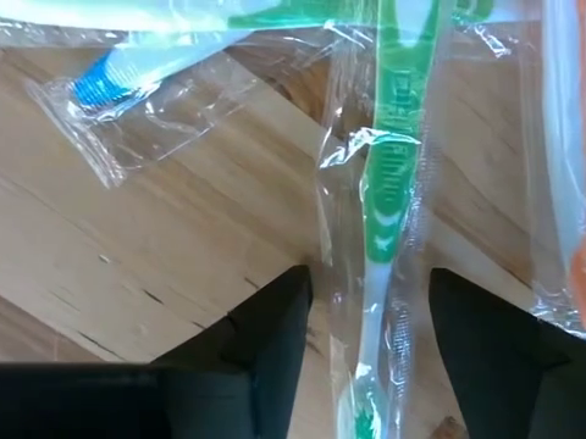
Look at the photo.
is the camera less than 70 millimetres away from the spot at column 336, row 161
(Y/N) N.
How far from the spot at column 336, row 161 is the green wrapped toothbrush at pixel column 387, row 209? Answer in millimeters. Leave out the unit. 19
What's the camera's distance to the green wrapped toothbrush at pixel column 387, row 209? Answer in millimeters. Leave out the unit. 93
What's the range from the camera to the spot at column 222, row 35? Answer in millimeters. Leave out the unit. 95
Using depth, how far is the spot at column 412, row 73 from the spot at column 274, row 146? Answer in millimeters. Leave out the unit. 38
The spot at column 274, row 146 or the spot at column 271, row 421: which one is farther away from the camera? spot at column 274, row 146
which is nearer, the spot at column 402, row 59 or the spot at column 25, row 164 spot at column 402, row 59
